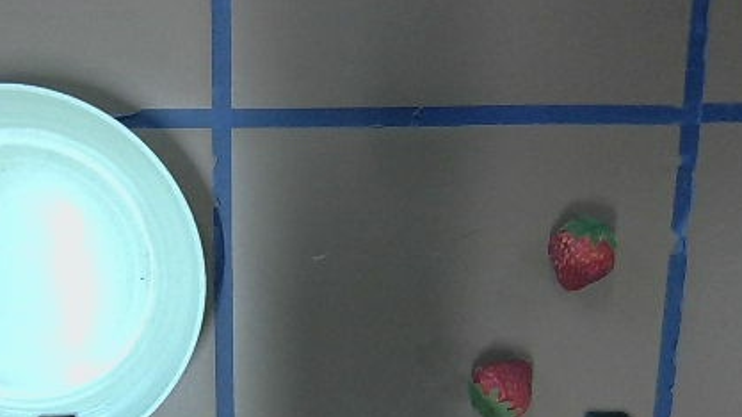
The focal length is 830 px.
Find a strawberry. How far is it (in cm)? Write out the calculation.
Pixel: (580, 248)
Edge pixels: (552, 265), (614, 234)
Size in pixels = sqrt((614 - 552)^2 + (265 - 234)^2) = 69 px
Real size: about 3.3 cm
Depth = focal length * real size / size in pixels = 830 * 3.3 / 69 = 39.7 cm
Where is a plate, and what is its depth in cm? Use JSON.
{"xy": [11, 277], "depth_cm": 43.6}
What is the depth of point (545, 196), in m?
0.43
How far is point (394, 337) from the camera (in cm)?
44.5
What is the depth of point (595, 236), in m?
0.41
